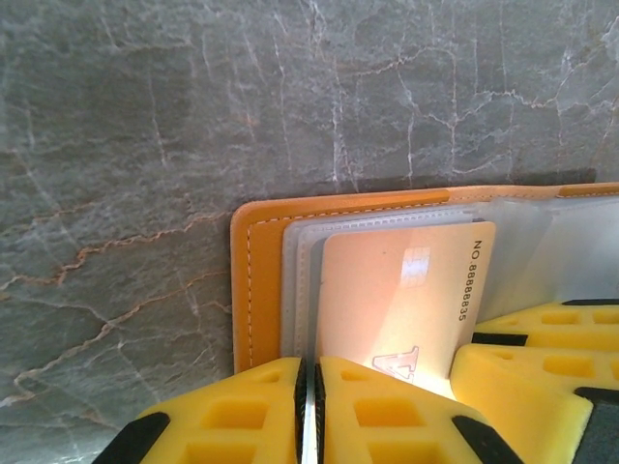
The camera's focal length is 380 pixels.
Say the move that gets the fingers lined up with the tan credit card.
2.3cm to the right, 1.5cm up
